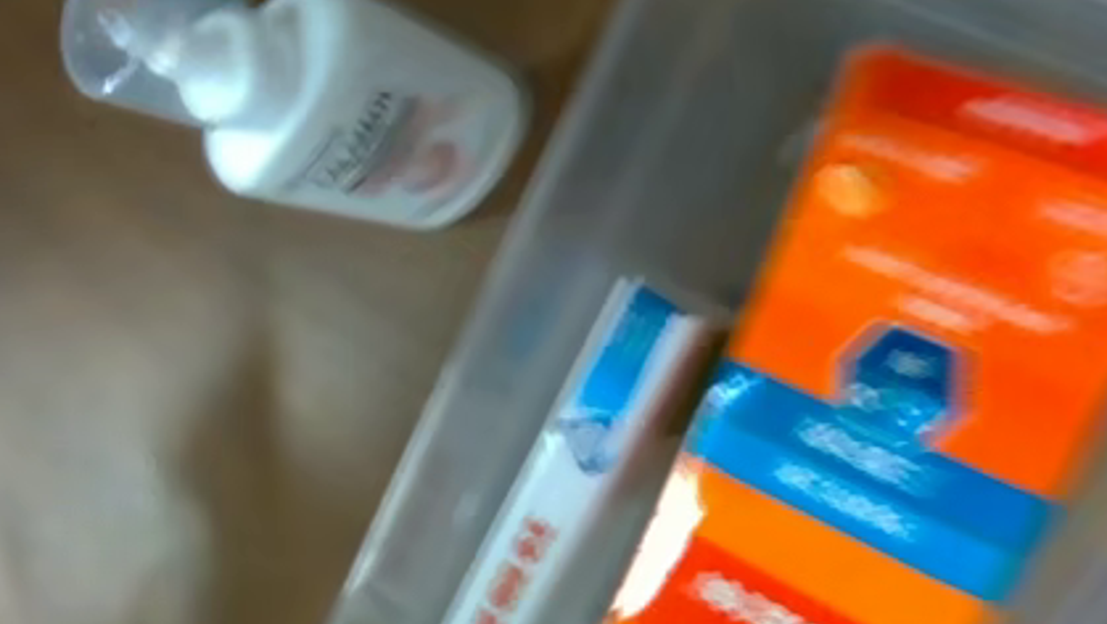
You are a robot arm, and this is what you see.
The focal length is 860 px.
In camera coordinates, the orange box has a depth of 15.6 centimeters.
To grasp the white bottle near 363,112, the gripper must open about 6.0 centimeters.
